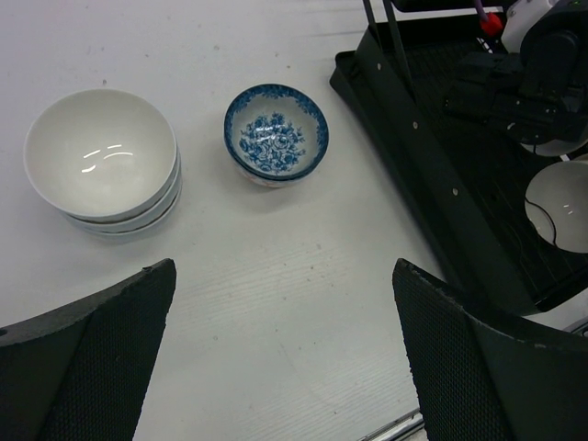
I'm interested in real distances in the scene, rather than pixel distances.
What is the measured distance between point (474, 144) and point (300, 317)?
1.195ft

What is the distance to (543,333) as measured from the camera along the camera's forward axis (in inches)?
3.05

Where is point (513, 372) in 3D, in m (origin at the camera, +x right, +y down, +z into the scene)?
(0.046, 0.032, 0.076)

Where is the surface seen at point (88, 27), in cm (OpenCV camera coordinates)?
(-27.9, -25.9, 46.6)

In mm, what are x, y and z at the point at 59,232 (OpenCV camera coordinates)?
(-249, 10, 367)

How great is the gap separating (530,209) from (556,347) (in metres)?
0.496

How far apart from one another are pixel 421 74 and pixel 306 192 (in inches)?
10.84

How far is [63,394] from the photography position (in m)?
0.080

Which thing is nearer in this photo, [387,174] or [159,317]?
[159,317]

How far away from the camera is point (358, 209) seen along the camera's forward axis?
475 mm

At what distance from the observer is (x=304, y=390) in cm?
37.5

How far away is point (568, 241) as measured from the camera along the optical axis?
45.0 centimetres

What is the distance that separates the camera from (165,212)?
12.83 inches

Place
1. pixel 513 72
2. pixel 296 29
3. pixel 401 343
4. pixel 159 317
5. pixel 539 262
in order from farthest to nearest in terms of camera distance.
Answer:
pixel 296 29 → pixel 539 262 → pixel 401 343 → pixel 513 72 → pixel 159 317

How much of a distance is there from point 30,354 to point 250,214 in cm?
36.2

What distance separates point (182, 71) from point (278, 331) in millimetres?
362

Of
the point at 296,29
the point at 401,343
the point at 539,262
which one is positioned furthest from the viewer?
the point at 296,29

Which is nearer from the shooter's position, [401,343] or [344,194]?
[401,343]

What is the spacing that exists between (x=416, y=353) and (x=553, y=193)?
0.452m

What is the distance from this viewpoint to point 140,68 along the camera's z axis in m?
0.464

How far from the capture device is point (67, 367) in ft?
0.266

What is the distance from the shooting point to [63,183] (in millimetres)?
284

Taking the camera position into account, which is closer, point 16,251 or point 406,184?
point 16,251
